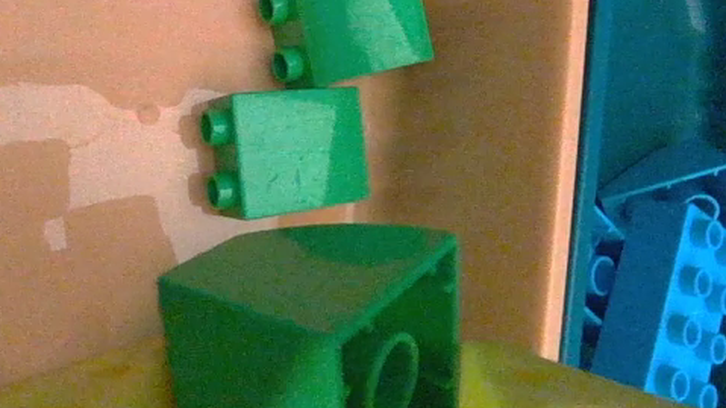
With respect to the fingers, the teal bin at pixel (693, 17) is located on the right.
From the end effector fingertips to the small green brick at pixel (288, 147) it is 7 centimetres.
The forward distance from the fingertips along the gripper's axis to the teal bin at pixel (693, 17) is 20 centimetres.
